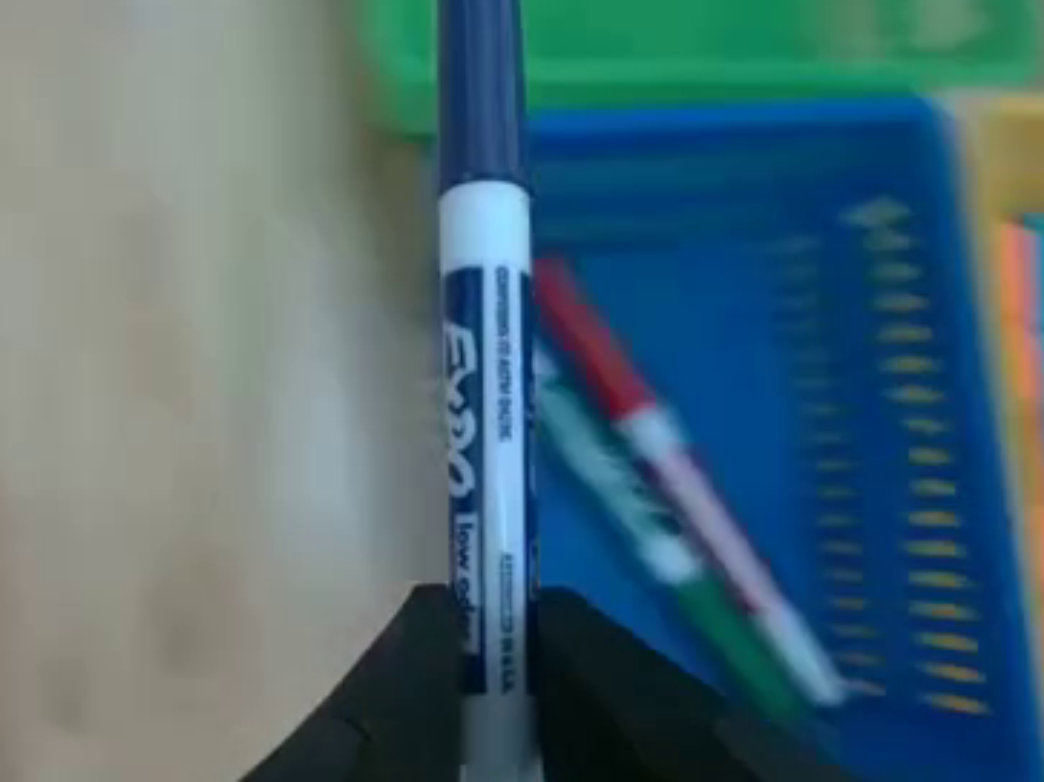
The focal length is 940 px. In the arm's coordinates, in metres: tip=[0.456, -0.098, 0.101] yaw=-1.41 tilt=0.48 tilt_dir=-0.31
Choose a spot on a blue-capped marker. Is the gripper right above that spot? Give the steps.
Blue-capped marker: at (478, 395)
Spot straight below the gripper: (339, 570)
Error right in the image ≈ -0.004 m
Error up in the image ≈ 0.025 m
Image right, in the arm's axes = (cos(yaw), sin(yaw)) = (cos(-1.41), sin(-1.41)) = (0.160, -0.987)
Image up, in the arm's axes = (-sin(yaw), cos(yaw)) = (0.987, 0.160)
Move = error right × image right + error up × image up = -0.004 × (0.160, -0.987) + 0.025 × (0.987, 0.160) = (0.024, 0.008) m
New position = tip + move = (0.456, -0.098) + (0.024, 0.008) = (0.480, -0.090) m
Distance to move = √(0.024² + 0.008²) = 0.025 m
Lined up (within 0.02 m)? 0.025 ≥ 0.02, so no
